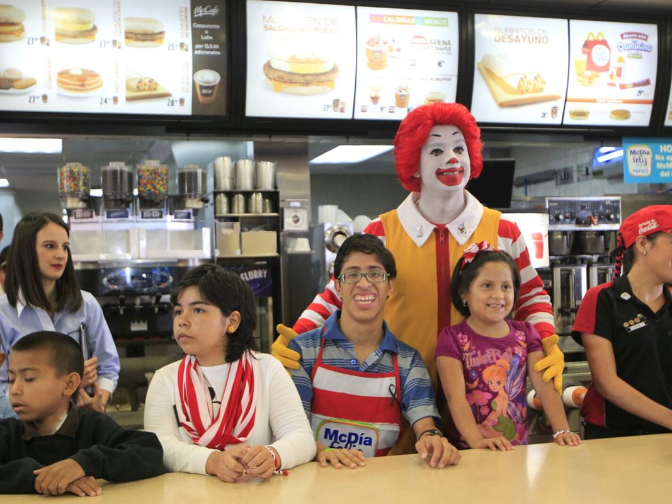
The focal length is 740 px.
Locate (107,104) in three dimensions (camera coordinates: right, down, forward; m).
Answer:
(-1.19, -0.77, 3.89)

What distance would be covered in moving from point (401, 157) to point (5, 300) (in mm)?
1407

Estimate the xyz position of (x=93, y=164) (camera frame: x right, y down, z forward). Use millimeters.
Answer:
(-2728, -981, 8372)

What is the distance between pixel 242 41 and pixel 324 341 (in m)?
2.38

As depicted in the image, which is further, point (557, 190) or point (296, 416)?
point (557, 190)

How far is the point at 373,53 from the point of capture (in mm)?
4212

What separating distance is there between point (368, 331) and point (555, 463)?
61cm

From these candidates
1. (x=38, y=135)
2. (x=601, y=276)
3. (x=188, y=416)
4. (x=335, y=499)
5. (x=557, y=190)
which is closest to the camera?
(x=335, y=499)

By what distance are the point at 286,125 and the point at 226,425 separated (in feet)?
8.51

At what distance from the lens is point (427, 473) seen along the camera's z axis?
1695 mm

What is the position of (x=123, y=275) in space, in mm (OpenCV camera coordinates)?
(-1155, 129, 4046)

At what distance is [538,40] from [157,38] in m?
2.22

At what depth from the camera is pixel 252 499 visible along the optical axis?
4.96ft

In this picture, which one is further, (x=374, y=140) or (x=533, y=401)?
(x=374, y=140)

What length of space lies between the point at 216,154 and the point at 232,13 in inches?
59.7

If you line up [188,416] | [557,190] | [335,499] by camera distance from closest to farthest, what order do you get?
[335,499] < [188,416] < [557,190]

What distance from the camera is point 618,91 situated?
4598 mm

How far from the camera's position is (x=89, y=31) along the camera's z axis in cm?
383

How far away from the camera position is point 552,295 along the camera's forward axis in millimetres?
4954

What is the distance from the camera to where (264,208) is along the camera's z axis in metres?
4.42

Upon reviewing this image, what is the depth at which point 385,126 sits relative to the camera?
429 centimetres

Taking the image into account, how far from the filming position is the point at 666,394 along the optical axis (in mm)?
2256
